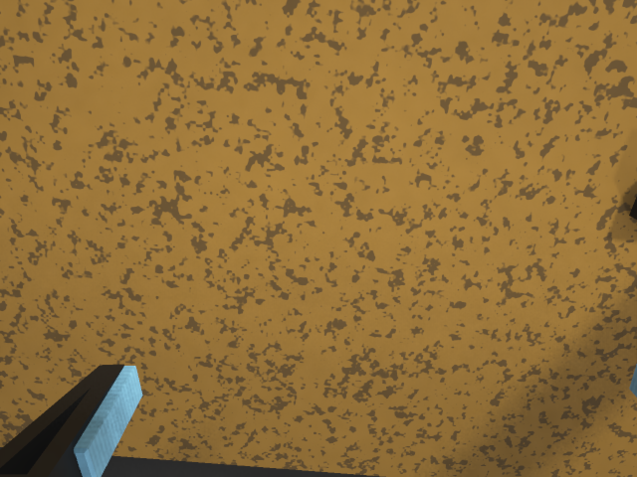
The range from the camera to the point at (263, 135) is 232 millimeters.
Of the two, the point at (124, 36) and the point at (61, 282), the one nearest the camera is the point at (124, 36).
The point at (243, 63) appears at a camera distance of 219 millimeters.
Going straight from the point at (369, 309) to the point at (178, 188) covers 127 millimeters.
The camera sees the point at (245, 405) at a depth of 297 millimeters.
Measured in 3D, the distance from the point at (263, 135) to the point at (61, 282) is 144 millimeters.
